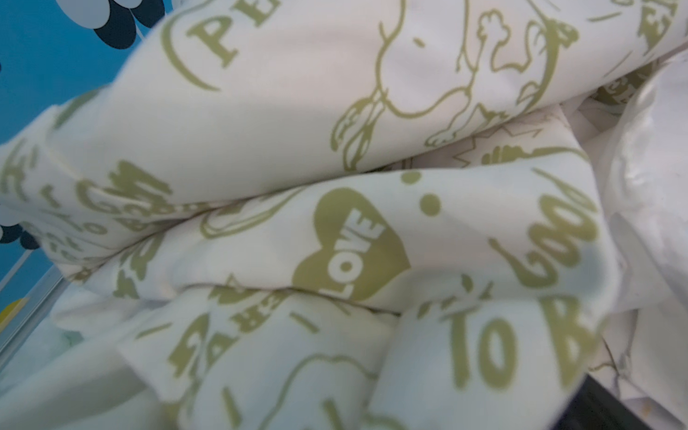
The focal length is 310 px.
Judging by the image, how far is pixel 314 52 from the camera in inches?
2.33

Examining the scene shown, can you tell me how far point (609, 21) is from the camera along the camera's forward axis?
71 millimetres

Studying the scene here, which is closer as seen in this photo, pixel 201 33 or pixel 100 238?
pixel 201 33

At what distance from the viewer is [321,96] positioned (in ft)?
0.20

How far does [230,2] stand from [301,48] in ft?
0.05

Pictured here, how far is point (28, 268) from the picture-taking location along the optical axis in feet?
0.92

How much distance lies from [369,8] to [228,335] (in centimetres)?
6.6

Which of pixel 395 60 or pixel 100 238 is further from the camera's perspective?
pixel 100 238

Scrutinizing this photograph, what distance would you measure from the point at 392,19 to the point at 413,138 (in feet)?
0.08

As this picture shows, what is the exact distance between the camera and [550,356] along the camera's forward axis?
0.145ft

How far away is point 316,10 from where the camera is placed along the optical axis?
0.06m

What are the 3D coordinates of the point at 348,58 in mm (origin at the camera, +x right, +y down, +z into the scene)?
(1, -30, 60)

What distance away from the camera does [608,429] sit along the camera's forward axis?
6.4 centimetres

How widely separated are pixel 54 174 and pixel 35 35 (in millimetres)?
291

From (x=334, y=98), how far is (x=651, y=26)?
0.09 meters

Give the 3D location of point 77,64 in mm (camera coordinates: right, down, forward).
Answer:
(-227, -123, 291)

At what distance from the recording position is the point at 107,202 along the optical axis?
0.233 ft

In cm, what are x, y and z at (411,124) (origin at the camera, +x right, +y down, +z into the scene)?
(1.6, -1.9, 6.8)

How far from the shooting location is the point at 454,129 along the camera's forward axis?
0.07 m

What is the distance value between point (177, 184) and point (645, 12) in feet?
0.41
